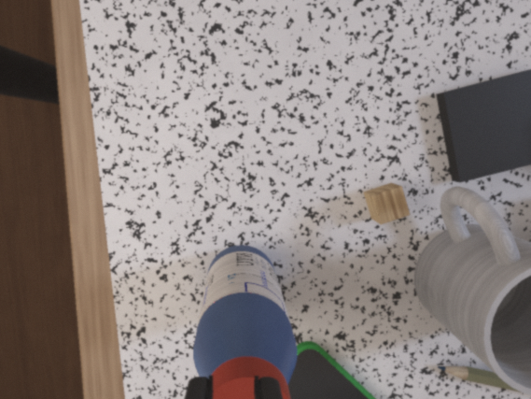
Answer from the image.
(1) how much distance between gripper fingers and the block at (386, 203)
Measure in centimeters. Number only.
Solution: 16.8
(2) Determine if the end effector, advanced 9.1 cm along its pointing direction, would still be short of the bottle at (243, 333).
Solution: no
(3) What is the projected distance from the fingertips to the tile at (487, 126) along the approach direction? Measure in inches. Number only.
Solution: 5.8
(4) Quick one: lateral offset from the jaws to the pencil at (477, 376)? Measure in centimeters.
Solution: 15.7 to the right
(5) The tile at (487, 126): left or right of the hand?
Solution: right
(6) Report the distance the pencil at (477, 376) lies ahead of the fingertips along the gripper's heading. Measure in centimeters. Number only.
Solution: 14.7
